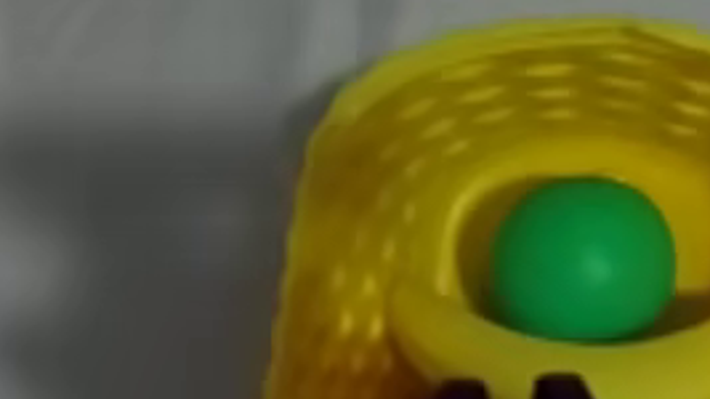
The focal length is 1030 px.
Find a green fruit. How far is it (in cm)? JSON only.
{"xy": [581, 256], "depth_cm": 34.8}
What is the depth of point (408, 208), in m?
0.359
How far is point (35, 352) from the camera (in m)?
0.425
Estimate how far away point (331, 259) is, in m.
0.320
